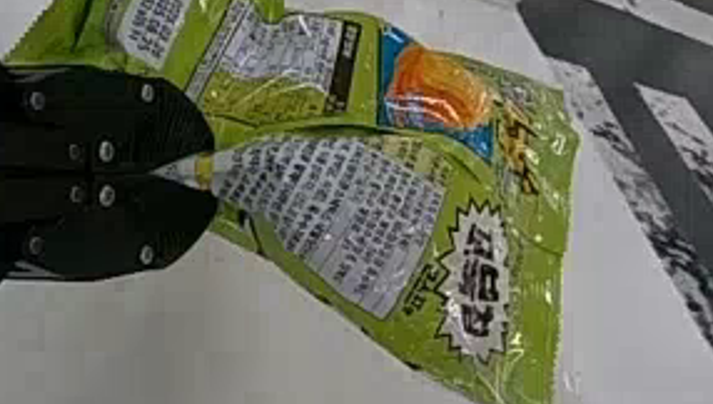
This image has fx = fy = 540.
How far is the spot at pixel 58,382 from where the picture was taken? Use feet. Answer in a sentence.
Along the camera's viewing axis, the spot at pixel 58,382 is 0.8 ft out.
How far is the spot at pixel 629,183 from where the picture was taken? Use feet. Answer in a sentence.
Along the camera's viewing axis, the spot at pixel 629,183 is 6.6 ft out.
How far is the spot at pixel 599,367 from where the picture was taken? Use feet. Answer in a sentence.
Along the camera's viewing axis, the spot at pixel 599,367 is 1.2 ft out.
